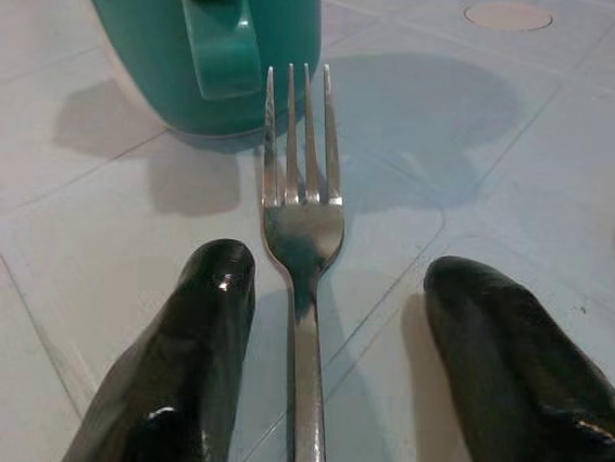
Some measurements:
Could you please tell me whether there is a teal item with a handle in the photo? Yes, there is.
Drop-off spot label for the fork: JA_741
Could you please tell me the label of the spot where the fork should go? The fork should go to the spot labelled JA_741.
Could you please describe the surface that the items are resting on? A pale surface with thin lines
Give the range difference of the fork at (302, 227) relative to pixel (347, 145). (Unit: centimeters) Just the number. -3.6
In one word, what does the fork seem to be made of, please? Metal
